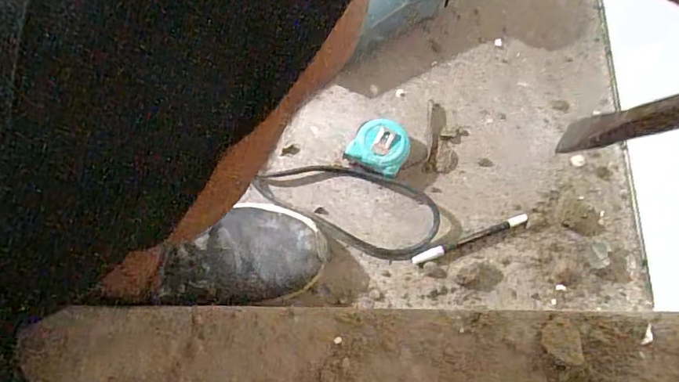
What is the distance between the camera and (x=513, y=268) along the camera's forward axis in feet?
1.958

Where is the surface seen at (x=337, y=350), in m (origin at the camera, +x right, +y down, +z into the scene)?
(-0.002, 0.152, 0.487)

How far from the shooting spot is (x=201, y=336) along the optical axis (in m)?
0.491

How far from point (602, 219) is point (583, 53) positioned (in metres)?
0.231

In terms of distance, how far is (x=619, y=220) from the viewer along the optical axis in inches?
24.29

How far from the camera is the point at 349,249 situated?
0.597m

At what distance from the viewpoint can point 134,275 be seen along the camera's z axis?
1.558 feet

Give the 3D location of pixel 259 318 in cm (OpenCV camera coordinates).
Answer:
(-7.7, 12.3, 49.6)

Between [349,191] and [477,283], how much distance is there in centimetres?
18.5

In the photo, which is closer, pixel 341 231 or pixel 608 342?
pixel 608 342

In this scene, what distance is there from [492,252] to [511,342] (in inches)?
5.11

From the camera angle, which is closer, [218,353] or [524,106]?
[218,353]

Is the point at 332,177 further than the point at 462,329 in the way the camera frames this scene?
Yes

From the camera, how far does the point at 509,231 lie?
1.999ft

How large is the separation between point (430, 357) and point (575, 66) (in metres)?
0.439

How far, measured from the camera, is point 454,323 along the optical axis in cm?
49.8

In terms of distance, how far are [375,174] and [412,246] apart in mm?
97

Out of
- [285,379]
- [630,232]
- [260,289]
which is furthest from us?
[630,232]

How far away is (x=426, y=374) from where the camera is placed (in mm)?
483

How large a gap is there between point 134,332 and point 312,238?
7.87 inches

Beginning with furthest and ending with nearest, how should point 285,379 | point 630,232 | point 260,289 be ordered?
point 630,232 → point 260,289 → point 285,379

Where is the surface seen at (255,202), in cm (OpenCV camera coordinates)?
(-10.0, 1.3, 60.5)

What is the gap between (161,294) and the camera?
494 millimetres
